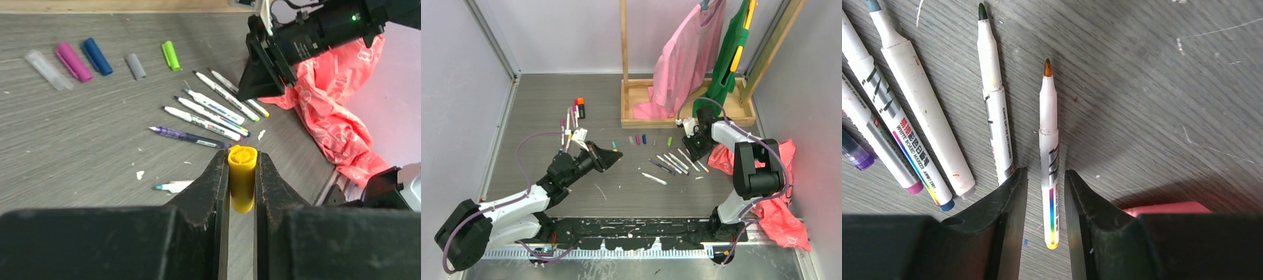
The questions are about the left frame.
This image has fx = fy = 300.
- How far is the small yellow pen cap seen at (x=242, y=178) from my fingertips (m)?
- About 0.027 m.
